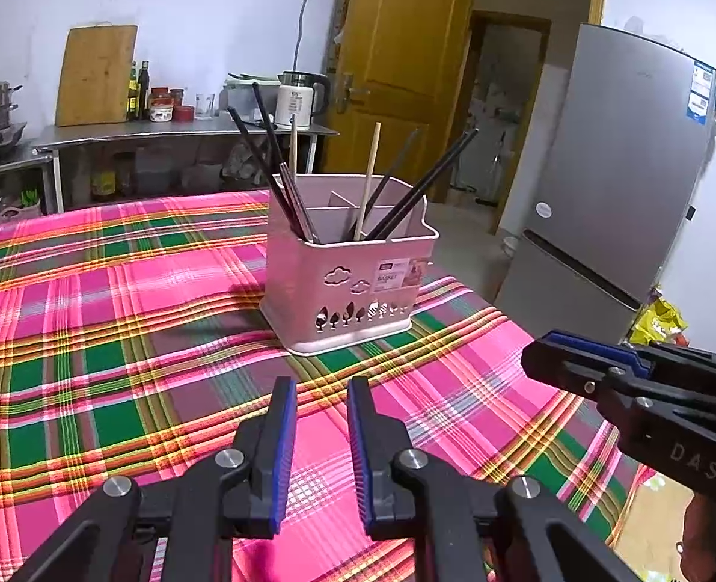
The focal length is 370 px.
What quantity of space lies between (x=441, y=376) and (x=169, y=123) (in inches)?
55.82

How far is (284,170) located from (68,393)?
0.247 metres

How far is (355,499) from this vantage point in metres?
0.220

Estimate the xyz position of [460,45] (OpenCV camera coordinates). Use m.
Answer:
(0.621, -1.396, 1.719)

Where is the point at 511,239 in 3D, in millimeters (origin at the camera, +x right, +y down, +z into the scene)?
(1284, -424, 2881)

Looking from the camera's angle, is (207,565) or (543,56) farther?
(543,56)

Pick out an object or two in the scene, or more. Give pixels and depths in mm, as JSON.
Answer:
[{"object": "plaid tablecloth", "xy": [59, 353], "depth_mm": 248}, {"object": "pink utensil basket", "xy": [348, 281], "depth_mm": 318}, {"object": "grey fridge", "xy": [624, 172], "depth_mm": 839}]

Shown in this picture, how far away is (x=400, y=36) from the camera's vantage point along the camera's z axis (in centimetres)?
146.7

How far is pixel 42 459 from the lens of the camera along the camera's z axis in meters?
0.166

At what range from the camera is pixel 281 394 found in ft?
0.351

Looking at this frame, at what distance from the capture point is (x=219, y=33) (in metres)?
1.298

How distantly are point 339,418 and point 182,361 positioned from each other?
14.2 cm

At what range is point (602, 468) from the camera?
0.270 metres

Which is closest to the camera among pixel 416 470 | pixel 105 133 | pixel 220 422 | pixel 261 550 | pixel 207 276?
pixel 416 470

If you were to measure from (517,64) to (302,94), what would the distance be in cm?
271.1

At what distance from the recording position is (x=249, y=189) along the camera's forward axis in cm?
165.4

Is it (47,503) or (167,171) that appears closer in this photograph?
(47,503)

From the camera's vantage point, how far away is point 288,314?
13.04 inches
